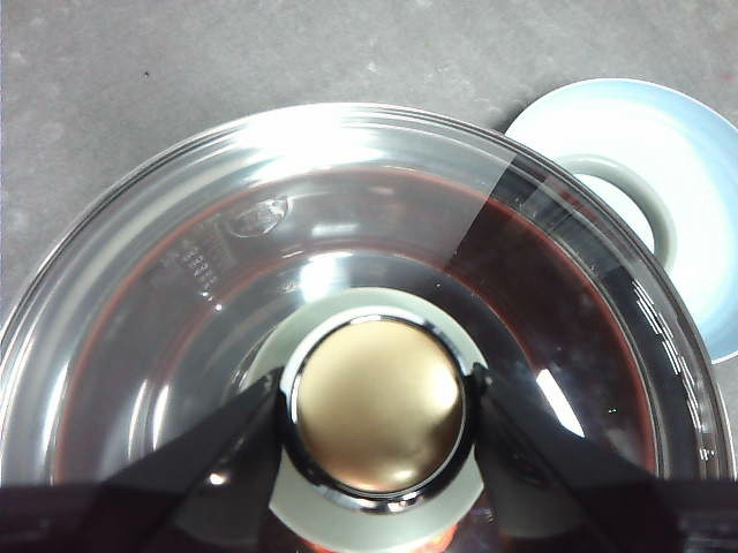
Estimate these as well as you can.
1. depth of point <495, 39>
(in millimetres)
I'd estimate 409mm.
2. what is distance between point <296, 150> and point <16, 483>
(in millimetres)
~150mm
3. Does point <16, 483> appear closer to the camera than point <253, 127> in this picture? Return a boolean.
True
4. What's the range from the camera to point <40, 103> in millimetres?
The camera is 361mm from point <40, 103>.
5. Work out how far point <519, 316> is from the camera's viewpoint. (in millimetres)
Maybe 226mm.
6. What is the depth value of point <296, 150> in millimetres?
211mm.
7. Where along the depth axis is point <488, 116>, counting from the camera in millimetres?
385mm or so.
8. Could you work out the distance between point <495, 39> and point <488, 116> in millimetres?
~72mm
